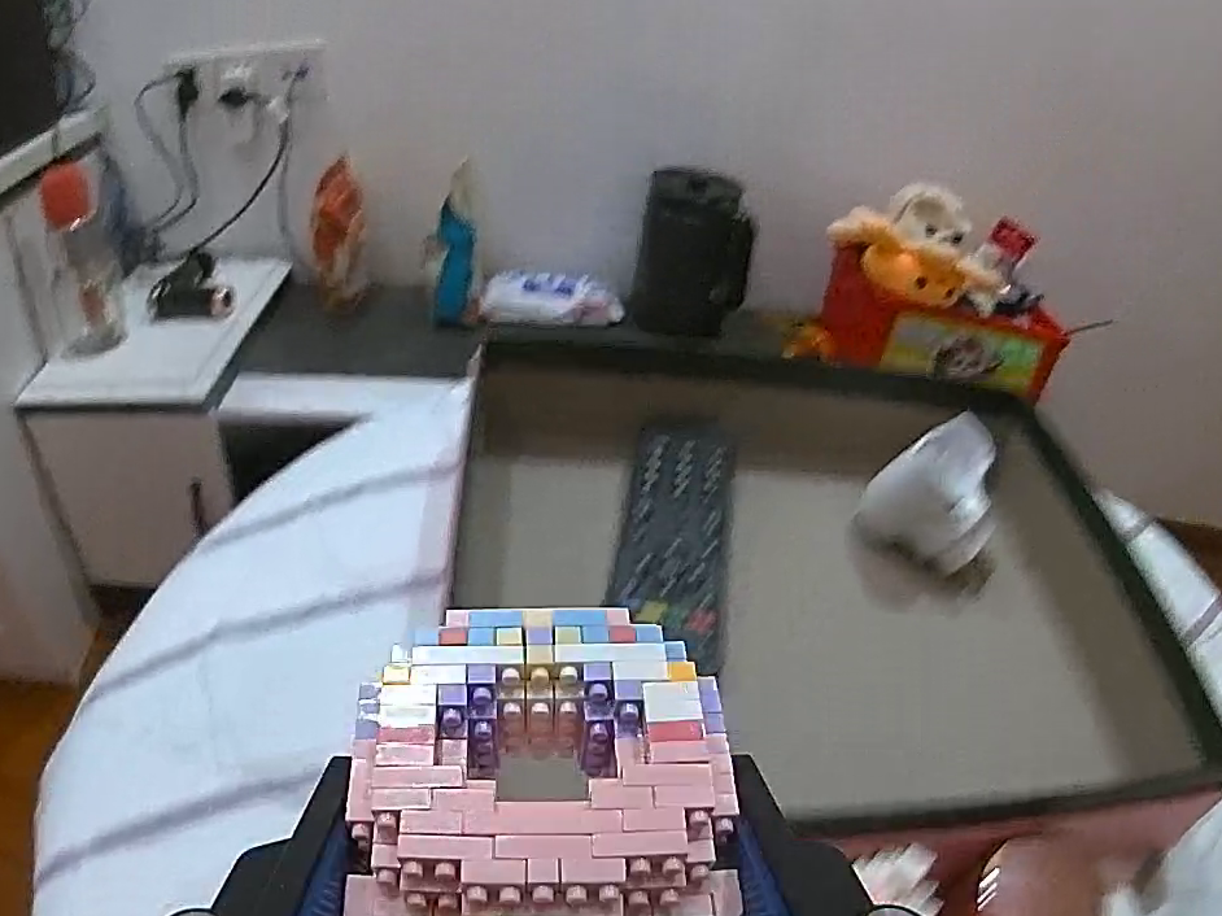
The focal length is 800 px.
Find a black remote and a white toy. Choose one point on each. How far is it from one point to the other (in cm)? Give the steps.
Black remote: pixel (677, 536), depth ≈ 31.6 cm
White toy: pixel (930, 497), depth ≈ 30.9 cm
Difference in the image plane ≈ 11.2 cm
Depth difference = 31.6 - 30.9 = 0.7 cm
Total distance = √(difference in the image plane² + depth difference²) = √(11.2² + 0.7²) = 11.2 cm
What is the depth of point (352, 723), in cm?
26.4
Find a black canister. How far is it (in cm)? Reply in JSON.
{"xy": [690, 270], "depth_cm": 100.6}
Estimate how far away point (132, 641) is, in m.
0.290
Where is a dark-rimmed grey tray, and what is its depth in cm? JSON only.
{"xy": [1007, 648], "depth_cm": 30.1}
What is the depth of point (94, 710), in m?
0.264
